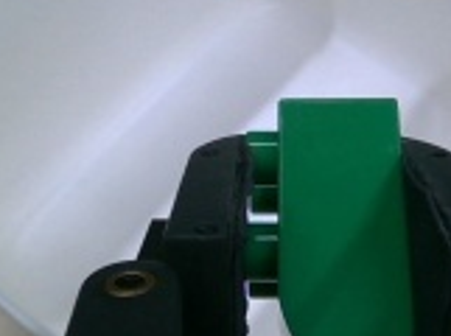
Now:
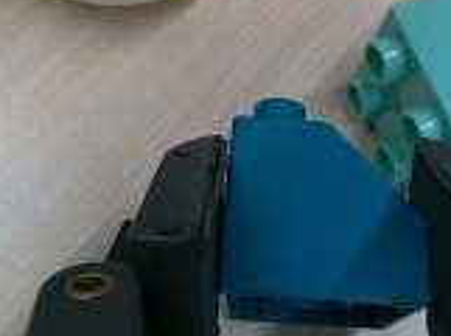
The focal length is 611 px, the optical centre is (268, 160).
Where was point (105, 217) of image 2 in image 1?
out of view
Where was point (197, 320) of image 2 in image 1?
on the gripper
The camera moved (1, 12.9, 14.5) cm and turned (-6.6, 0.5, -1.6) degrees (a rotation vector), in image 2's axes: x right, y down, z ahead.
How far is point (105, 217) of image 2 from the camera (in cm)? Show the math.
In image 1: out of view, so can't triangulate
Estimated depth ≈ 12.6 cm
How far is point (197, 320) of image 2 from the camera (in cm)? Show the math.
In image 1: it moves with the camera, so can't triangulate
Estimated depth ≈ 7.7 cm
